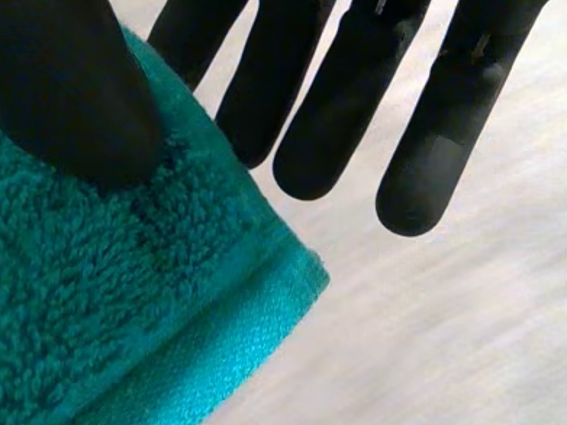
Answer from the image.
1. From the camera, how far is the spot at pixel <479, 221>? Roughly is fine.
50 centimetres.
2. Could you estimate how far the spot at pixel <553, 370> is from the camera? Roughly is fine.
49 centimetres.
3. So how far away from us is the spot at pixel <524, 264> in this picture? Roughly is fine.
50 centimetres.
4. Depth of the spot at pixel <331, 234> from the viewer? Roughly is fine.
49 centimetres.
